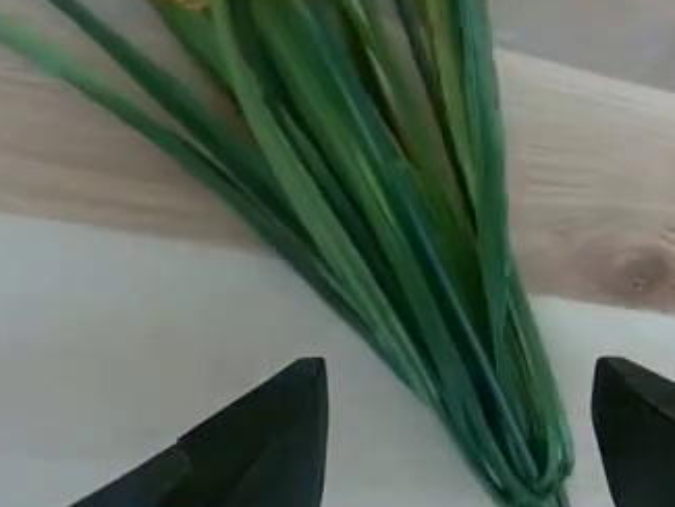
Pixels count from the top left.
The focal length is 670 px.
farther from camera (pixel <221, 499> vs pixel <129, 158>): Pixel <129, 158>.
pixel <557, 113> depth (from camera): 0.121m.
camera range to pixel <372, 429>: 0.133m.
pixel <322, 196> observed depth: 0.115m.
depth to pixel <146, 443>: 0.127m.
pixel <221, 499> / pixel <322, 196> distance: 0.062m.
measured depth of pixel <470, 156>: 0.117m.
